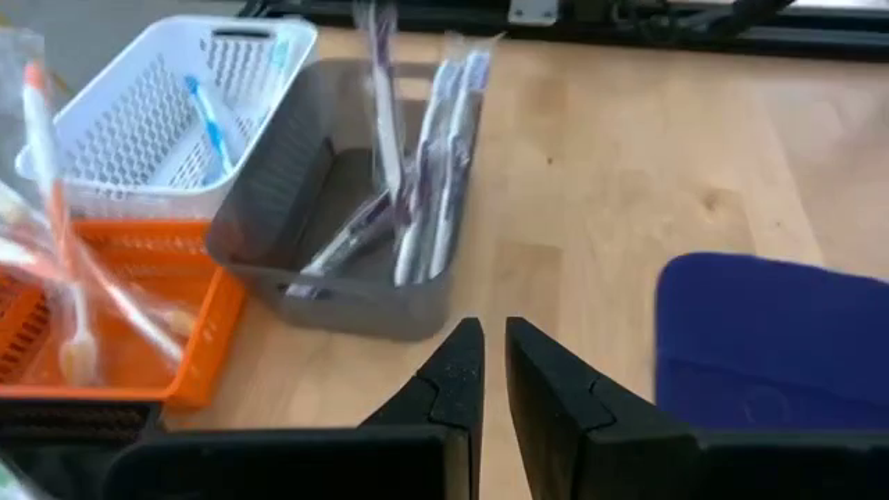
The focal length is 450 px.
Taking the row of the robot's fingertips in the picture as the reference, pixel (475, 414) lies below it.
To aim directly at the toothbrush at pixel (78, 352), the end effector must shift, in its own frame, down.
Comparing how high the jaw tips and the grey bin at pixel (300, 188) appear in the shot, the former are lower.
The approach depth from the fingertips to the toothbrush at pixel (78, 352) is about 0.131 meters.
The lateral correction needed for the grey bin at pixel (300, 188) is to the left.
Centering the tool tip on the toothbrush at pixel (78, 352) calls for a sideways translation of 0.230 meters to the left.
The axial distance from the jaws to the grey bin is 0.245 meters.
